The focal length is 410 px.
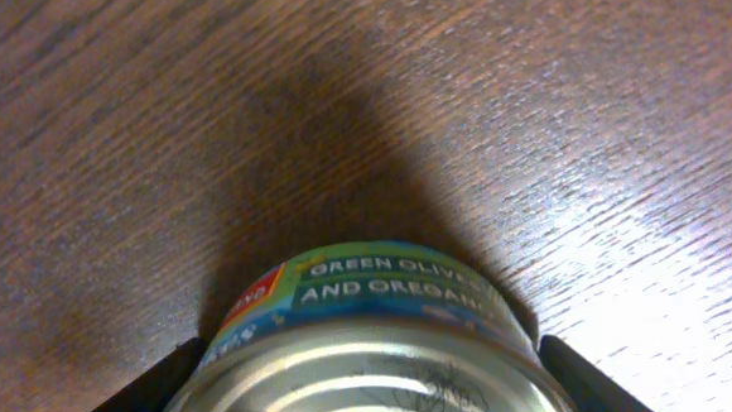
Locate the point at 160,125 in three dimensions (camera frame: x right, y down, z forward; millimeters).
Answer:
(-40, -16, 82)

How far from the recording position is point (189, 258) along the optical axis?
0.091m

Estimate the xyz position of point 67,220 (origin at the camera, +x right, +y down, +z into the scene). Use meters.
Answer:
(-0.064, 0.003, 0.088)

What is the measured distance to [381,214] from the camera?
0.087 meters

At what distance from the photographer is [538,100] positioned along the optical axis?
0.258ft

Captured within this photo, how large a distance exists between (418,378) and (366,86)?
0.052m

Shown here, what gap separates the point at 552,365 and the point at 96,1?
0.112 metres

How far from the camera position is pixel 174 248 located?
0.295 ft

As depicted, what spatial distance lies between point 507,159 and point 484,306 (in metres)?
0.031

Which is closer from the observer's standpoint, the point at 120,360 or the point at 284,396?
the point at 284,396

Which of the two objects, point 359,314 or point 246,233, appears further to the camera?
point 246,233

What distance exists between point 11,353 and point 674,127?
15.7 cm

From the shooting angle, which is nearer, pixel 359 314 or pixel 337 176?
pixel 359 314

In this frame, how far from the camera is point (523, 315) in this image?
94 millimetres

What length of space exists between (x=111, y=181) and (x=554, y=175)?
9.1 cm

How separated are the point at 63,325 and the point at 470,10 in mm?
112

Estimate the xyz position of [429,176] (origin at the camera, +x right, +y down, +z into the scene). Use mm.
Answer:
(13, -6, 84)

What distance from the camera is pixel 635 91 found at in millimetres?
78

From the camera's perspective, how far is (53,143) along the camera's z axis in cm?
8.3

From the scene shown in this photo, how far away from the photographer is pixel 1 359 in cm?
10.0

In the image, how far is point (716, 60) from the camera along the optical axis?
7.6 cm
